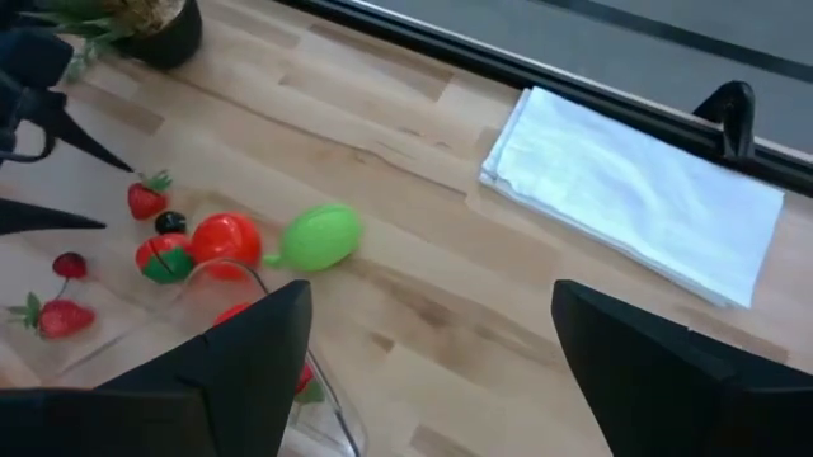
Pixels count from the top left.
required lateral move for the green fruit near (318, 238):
Left
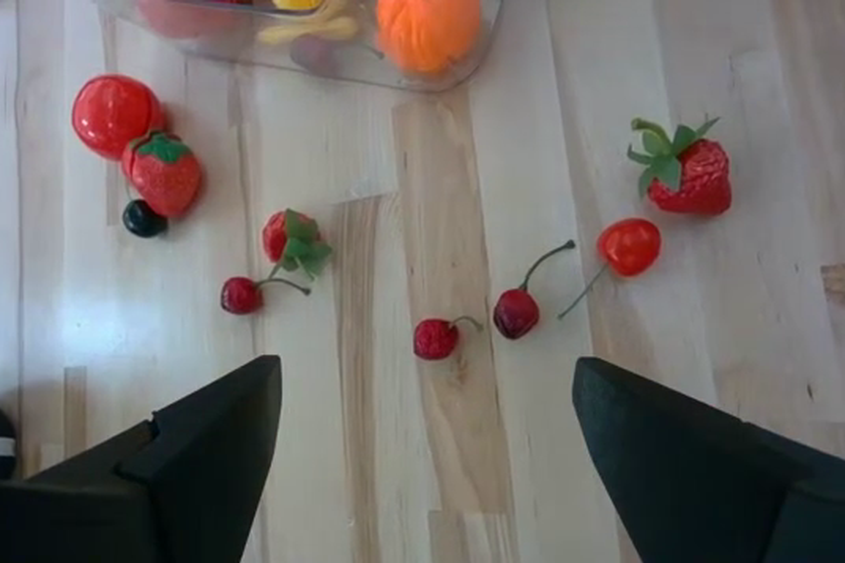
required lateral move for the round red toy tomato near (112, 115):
Left
